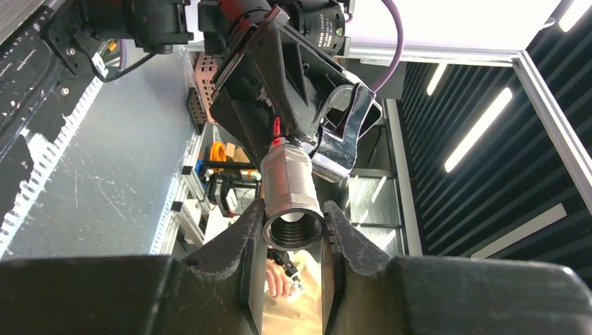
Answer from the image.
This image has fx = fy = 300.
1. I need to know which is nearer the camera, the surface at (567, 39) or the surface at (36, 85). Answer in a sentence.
That's the surface at (36, 85).
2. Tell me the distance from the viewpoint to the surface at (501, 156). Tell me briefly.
About 9 ft.
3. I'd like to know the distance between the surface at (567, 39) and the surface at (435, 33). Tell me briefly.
Straight line: 6 ft.
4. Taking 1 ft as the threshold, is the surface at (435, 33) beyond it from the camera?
yes
